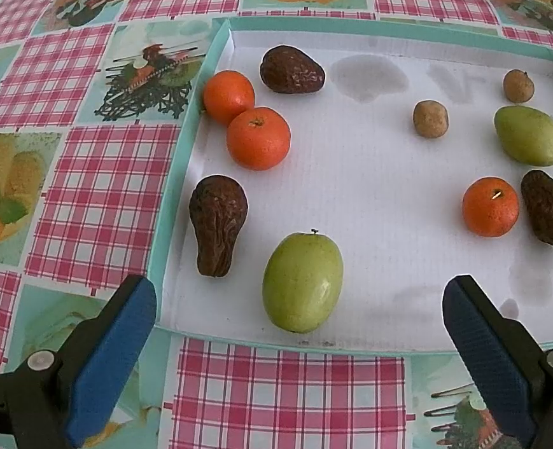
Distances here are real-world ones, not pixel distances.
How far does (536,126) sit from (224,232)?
0.20 metres

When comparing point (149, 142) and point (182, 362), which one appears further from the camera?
point (149, 142)

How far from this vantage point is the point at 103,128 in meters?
0.27

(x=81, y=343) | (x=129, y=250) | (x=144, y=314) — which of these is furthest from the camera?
(x=129, y=250)

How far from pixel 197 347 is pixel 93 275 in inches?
3.18

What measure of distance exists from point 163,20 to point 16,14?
0.769 ft

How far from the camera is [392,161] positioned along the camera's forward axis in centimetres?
23.8

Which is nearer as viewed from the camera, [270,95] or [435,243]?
[435,243]

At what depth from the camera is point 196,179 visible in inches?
9.49

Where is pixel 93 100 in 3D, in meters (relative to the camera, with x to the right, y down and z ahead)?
(-0.151, -0.096, 0.283)

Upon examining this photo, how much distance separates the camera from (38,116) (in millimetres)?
282

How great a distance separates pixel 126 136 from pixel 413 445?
269 mm

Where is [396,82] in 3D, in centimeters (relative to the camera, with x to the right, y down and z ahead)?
(8.8, -10.3, 26.4)

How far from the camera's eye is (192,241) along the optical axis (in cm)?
22.8

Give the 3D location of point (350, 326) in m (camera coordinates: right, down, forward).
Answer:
(0.039, 0.055, 0.203)

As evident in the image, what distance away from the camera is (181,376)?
0.20 metres

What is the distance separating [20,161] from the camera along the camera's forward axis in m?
0.26

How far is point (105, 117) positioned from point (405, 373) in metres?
0.27

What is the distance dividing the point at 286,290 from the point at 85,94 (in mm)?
239

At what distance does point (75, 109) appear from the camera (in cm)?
28.1

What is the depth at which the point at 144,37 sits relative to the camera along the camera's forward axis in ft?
1.00

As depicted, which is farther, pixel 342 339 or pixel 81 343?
pixel 342 339

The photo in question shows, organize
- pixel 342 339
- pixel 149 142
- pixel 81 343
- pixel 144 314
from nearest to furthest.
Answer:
pixel 81 343 < pixel 144 314 < pixel 342 339 < pixel 149 142
